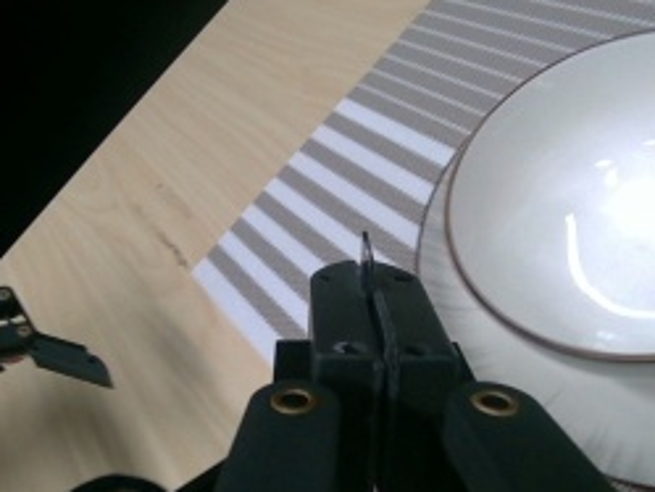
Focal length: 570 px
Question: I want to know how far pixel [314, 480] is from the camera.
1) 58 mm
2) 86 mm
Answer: 1

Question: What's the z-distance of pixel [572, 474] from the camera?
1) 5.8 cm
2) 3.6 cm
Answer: 1

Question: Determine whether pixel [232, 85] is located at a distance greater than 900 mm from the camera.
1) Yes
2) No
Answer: 2

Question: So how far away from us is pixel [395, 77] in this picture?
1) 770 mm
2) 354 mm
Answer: 2

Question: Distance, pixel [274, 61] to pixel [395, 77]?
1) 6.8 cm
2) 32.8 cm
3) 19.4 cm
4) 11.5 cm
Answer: 4

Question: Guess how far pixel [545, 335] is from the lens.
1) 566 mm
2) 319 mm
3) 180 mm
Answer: 3

